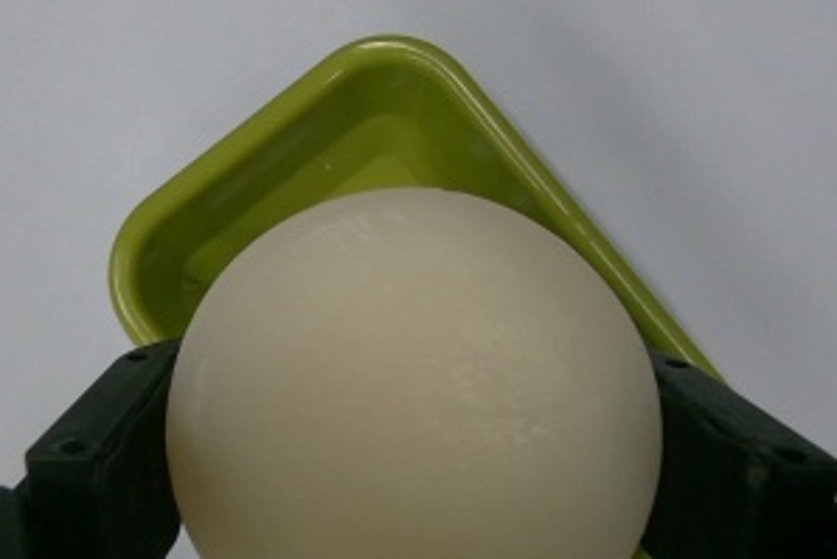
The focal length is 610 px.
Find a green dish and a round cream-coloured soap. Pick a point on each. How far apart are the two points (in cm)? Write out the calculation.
Green dish: at (383, 119), depth ~ 14.7 cm
Round cream-coloured soap: at (414, 408), depth ~ 7.2 cm
Difference across the image ~ 6.0 cm
Depth difference = 14.7 - 7.2 = 7.5 cm
Total distance = sqrt(difference across the image**2 + depth difference**2) = sqrt(6.0**2 + 7.5**2) = 9.6 cm
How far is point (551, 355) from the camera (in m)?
0.073
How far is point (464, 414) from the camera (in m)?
0.072
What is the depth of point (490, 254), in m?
0.074
